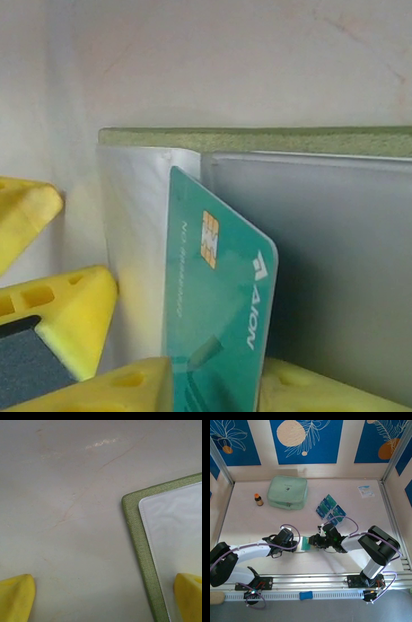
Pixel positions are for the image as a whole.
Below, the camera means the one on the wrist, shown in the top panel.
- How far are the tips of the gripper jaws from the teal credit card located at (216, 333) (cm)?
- Approximately 1.0 cm
